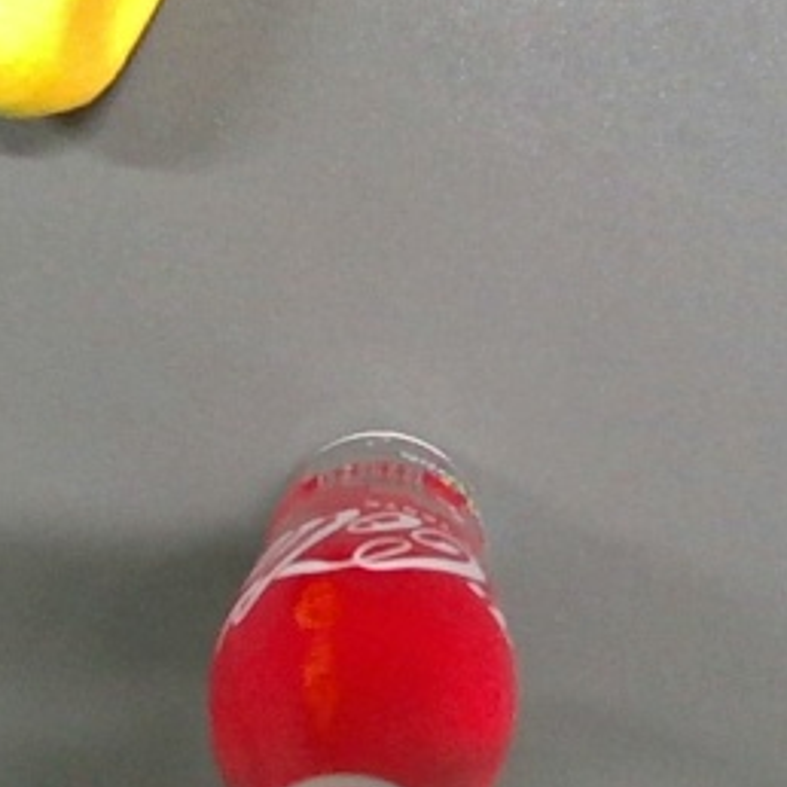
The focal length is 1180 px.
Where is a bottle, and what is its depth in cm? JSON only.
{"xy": [361, 678], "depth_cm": 15.9}
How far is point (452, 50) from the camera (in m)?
0.28
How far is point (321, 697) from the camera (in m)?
0.16
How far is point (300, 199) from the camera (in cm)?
28.4
